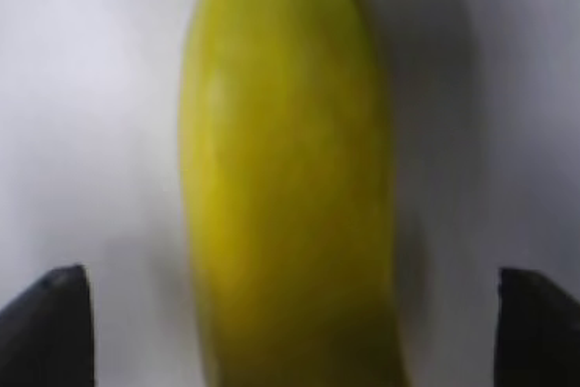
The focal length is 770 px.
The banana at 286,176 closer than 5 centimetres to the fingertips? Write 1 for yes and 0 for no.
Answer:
1
